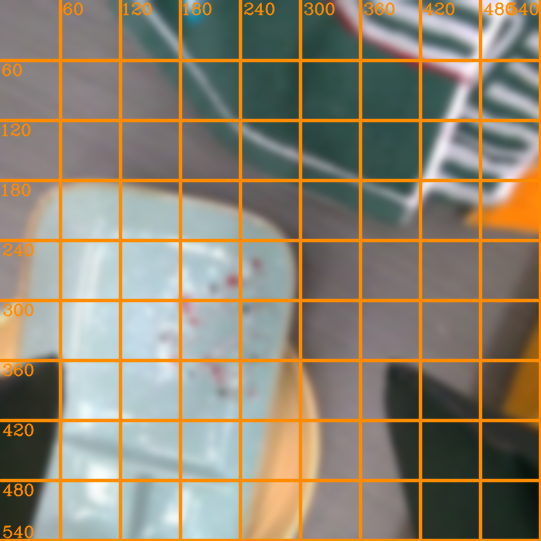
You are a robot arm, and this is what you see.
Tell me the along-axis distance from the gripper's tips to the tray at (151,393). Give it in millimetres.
73
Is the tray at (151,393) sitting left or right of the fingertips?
left
